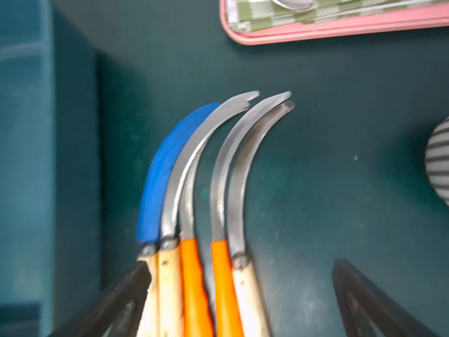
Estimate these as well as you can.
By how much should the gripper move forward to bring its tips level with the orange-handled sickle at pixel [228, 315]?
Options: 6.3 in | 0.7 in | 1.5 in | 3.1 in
1.5 in
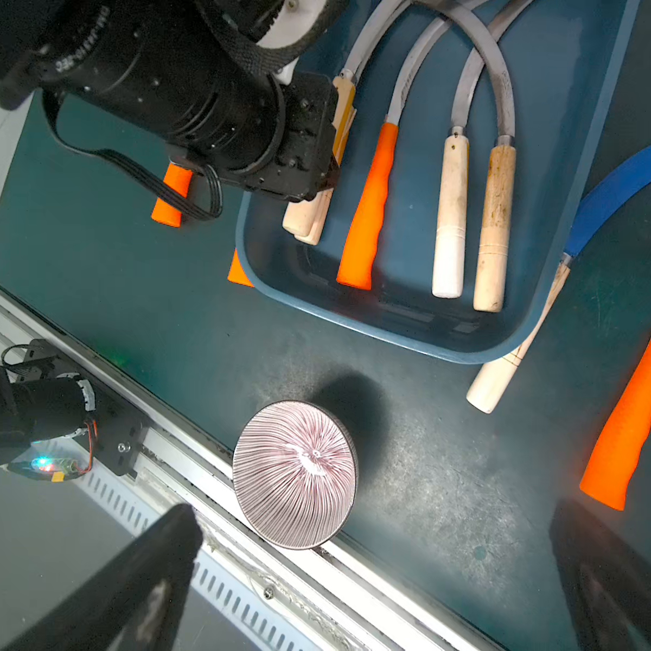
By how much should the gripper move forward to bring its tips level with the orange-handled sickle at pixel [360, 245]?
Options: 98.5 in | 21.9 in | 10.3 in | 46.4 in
10.3 in
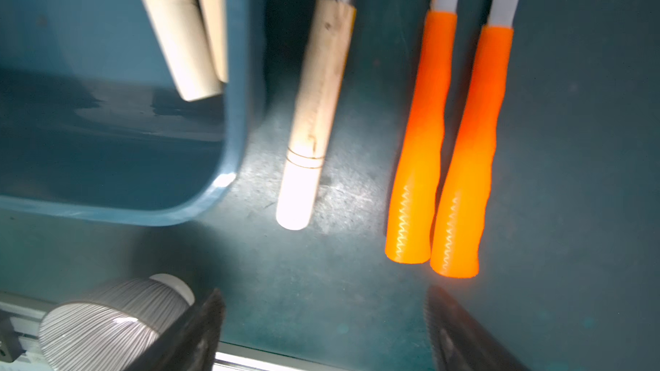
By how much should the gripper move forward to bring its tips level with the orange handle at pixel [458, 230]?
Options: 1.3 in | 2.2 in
2.2 in
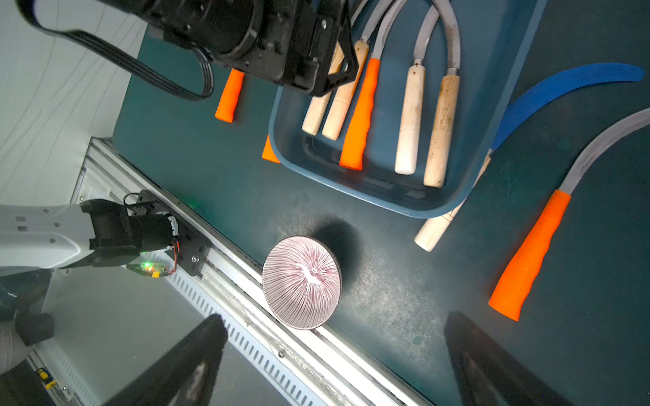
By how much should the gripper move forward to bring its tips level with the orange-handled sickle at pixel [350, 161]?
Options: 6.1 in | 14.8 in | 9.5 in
9.5 in
